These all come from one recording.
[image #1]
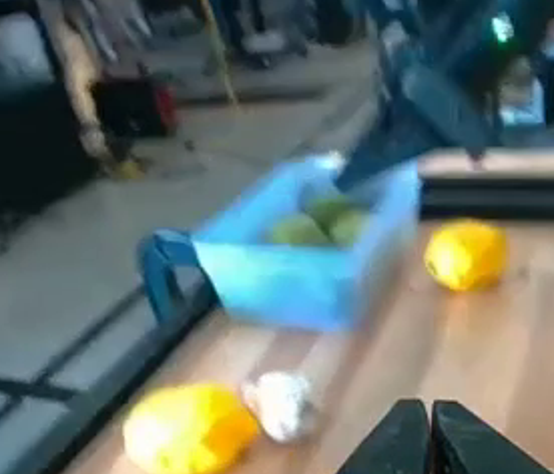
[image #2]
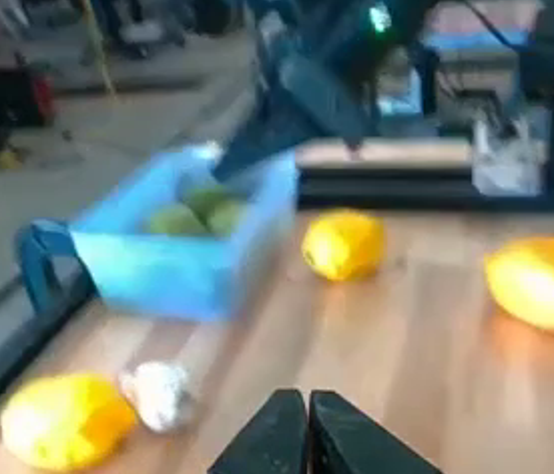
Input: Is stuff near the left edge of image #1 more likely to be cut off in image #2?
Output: yes
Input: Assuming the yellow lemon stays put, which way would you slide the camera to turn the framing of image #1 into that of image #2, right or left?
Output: right
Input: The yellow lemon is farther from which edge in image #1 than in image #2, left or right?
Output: left
